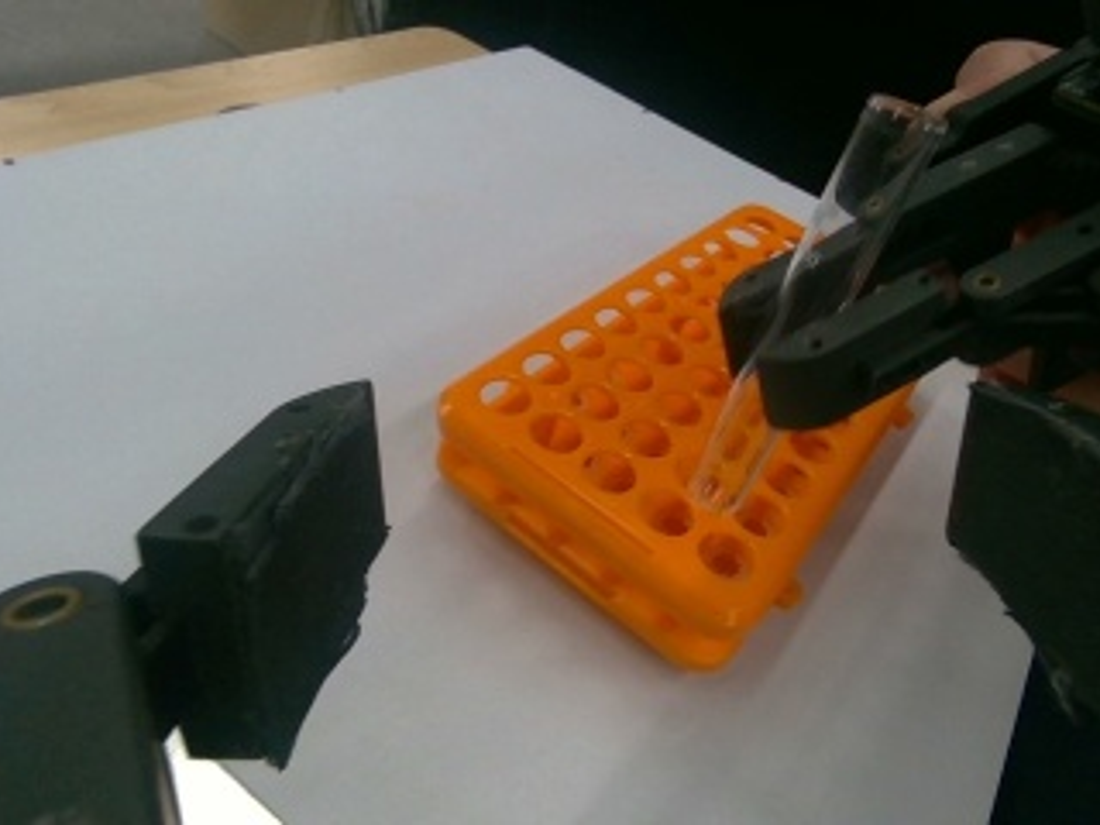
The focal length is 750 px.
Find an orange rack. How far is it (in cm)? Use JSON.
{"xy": [579, 421], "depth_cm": 25.4}
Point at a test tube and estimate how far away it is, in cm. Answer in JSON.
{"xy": [898, 132], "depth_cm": 12.9}
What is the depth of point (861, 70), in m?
1.006
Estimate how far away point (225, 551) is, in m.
0.067
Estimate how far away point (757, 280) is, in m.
0.168
